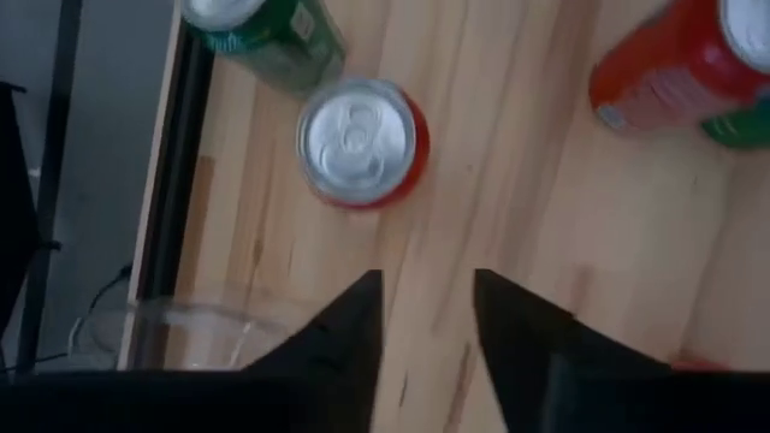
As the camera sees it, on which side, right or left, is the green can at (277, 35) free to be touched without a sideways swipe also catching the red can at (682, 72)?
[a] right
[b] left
[b] left
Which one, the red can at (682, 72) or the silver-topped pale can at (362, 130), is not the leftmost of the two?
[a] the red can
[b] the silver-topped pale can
[a] the red can
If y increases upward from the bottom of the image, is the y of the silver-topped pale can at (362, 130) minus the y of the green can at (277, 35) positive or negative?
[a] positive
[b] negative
[b] negative
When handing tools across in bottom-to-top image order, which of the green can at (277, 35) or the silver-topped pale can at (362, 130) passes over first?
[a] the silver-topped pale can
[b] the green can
[a] the silver-topped pale can
